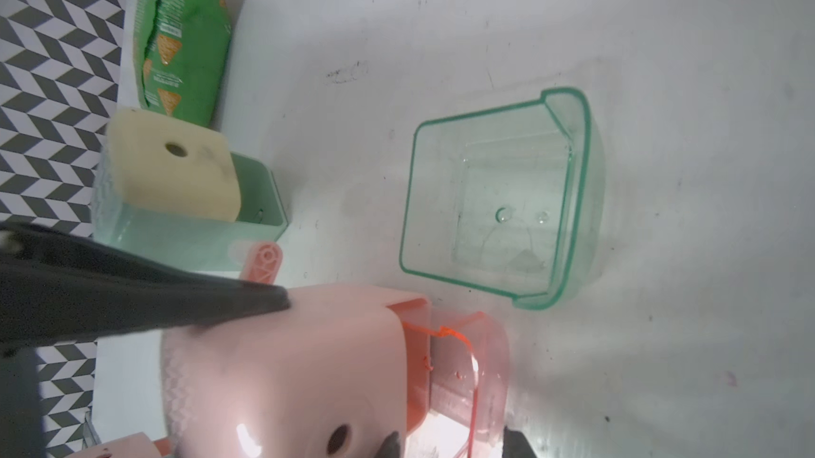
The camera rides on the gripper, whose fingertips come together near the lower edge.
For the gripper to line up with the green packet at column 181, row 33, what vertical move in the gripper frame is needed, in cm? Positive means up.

12.5

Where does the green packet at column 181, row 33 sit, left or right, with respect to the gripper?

left

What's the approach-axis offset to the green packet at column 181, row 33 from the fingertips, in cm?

22.2

